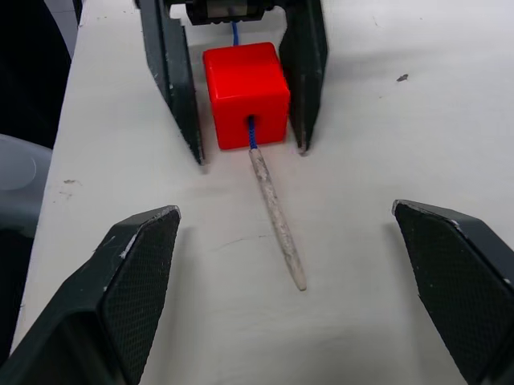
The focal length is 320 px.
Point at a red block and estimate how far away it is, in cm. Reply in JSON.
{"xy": [246, 84], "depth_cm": 11.3}
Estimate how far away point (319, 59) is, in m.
0.121
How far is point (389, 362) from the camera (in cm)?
9.1
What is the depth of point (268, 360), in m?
0.093
